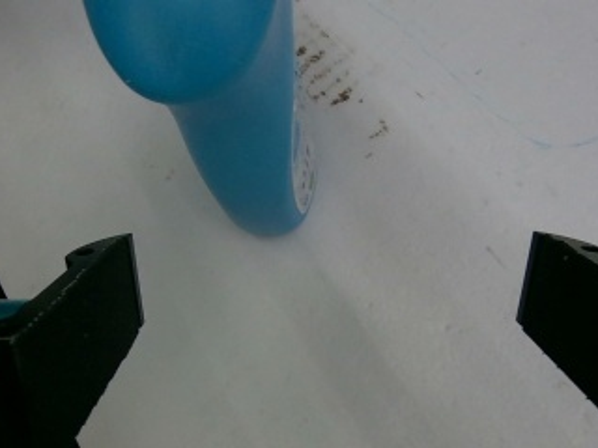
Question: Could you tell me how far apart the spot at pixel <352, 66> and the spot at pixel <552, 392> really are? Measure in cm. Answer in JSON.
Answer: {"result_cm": 21.8}

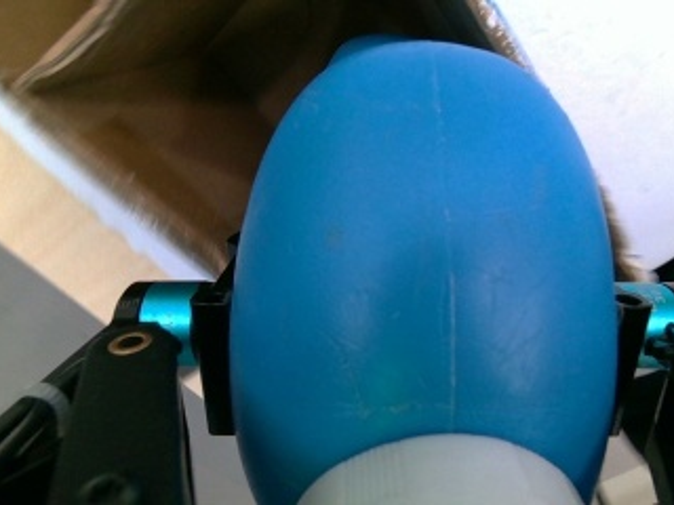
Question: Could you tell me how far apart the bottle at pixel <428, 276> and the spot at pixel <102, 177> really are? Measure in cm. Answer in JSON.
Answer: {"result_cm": 9.5}

